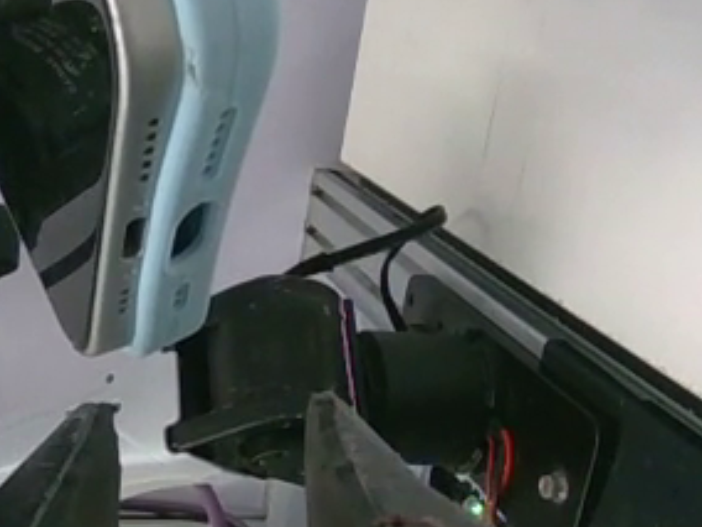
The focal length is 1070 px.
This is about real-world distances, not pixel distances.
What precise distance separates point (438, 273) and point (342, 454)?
1.504 feet

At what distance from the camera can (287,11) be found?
0.751 meters

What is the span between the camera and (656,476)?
0.395 metres

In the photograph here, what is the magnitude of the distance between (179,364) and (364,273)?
0.772 ft

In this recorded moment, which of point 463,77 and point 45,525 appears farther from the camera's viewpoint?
point 463,77

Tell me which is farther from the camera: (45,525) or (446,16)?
(446,16)

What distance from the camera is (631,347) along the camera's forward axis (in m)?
0.415

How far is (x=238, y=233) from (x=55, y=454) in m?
0.685

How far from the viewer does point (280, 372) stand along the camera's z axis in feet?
1.511

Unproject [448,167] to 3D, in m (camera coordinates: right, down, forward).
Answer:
(0.050, -0.051, 0.577)

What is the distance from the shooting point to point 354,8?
767 millimetres

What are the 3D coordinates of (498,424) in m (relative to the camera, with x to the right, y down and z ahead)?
(0.065, 0.073, 0.493)

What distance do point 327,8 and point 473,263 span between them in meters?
0.288

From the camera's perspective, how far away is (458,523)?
0.324 feet

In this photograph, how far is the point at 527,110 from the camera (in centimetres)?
50.6

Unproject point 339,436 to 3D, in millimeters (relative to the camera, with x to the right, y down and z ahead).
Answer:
(-2, 20, 123)

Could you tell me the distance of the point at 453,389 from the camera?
1.624 ft

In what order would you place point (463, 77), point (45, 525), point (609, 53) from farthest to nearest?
1. point (463, 77)
2. point (609, 53)
3. point (45, 525)

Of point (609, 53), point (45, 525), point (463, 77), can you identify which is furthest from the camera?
point (463, 77)

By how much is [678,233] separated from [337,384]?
0.154 metres

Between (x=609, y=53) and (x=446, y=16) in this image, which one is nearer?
(x=609, y=53)

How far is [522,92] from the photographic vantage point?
0.511 meters

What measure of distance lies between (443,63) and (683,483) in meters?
0.290
